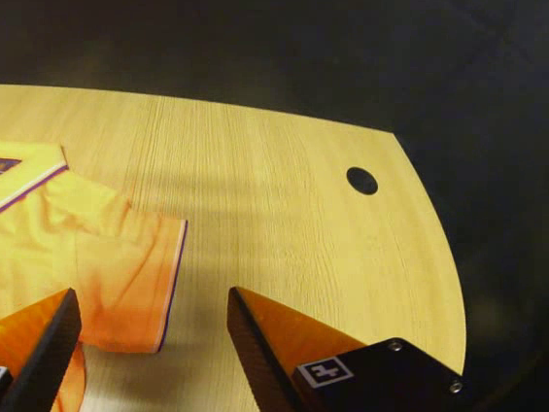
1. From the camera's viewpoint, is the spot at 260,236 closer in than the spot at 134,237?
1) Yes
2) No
2
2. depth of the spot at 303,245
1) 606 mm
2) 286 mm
2
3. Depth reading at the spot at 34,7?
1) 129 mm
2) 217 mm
2
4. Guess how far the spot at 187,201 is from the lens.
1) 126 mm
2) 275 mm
2
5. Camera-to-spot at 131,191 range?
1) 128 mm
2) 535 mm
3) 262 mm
3
